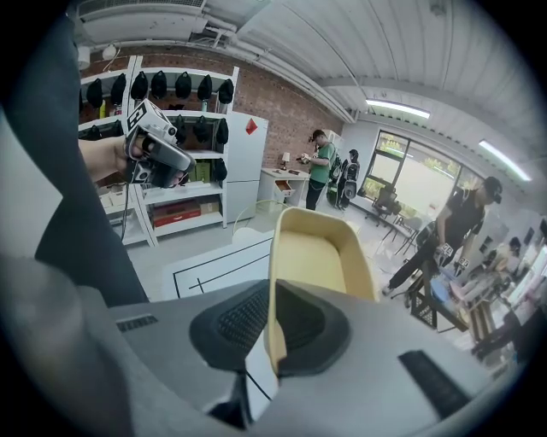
(1) Pick the farther one: pixel 249,240 or pixel 181,166.
A. pixel 181,166
B. pixel 249,240
Solution: B. pixel 249,240
(2) Pixel 198,156: how much farther than pixel 175,279?
A. 17.2 centimeters
B. 7.9 centimeters
C. 81.1 centimeters
D. 37.4 centimeters
Solution: C. 81.1 centimeters
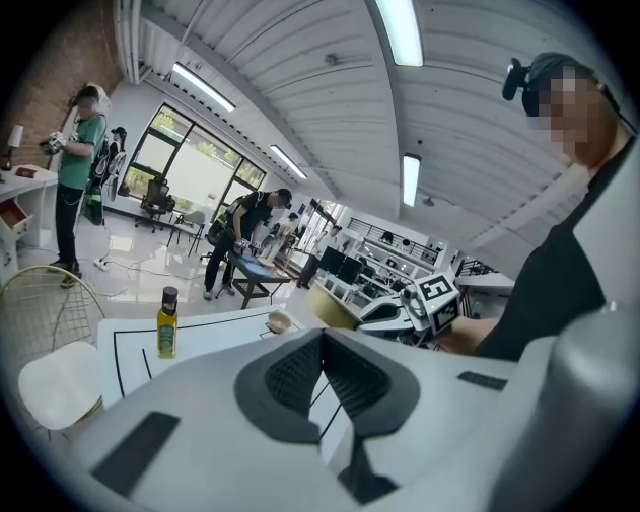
(3) Pick the farther one: pixel 439,230 or pixel 438,161.
A. pixel 438,161
B. pixel 439,230
Solution: B. pixel 439,230
(4) Pixel 331,153: how much farther than pixel 262,281?
A. 60.0 centimeters
B. 109.5 centimeters
Solution: B. 109.5 centimeters
